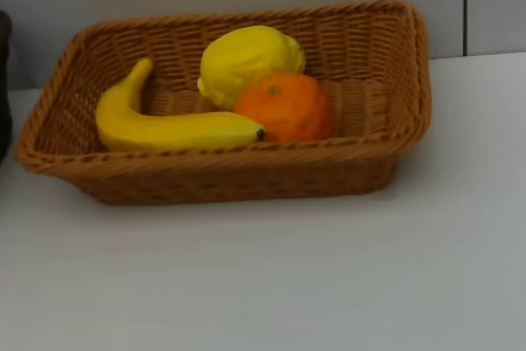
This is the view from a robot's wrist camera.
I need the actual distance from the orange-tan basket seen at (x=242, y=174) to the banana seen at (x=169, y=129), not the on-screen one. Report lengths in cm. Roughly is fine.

7 cm

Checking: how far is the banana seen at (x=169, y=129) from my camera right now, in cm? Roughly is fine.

54 cm

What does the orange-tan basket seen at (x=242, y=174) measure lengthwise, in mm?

299 mm

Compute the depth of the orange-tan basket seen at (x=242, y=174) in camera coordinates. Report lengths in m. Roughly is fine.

0.53 m

